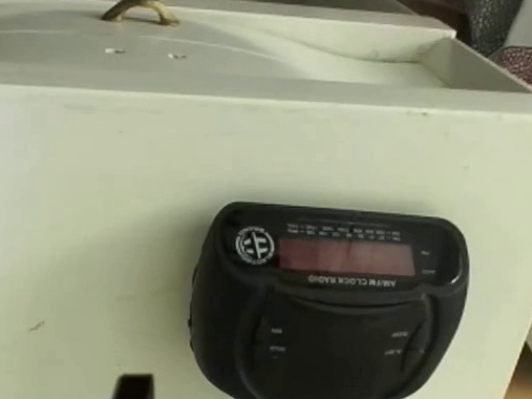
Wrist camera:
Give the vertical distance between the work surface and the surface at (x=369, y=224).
It's 0.6 inches up.

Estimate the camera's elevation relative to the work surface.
The camera is at 13.4 inches.

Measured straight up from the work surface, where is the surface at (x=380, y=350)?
It's 1.9 inches up.

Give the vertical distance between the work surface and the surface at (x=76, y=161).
Its height is 0.0 inches.

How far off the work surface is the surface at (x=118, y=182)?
Its height is 0.0 inches.

